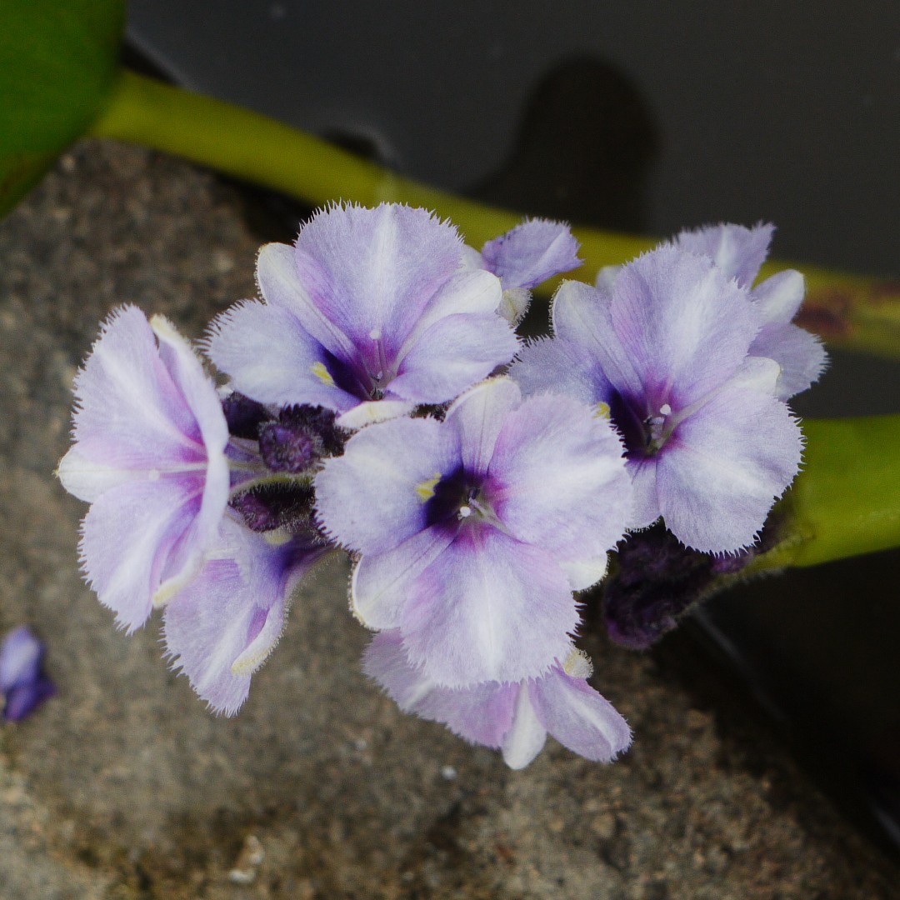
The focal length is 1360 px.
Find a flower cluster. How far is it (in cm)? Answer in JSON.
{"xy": [437, 457], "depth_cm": 15.7}
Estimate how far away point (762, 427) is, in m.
0.165
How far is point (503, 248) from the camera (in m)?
0.184
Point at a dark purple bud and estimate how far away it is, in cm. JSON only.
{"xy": [666, 582], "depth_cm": 19.8}
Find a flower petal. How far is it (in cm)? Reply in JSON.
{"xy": [234, 613], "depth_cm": 16.8}
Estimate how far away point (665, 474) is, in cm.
17.1
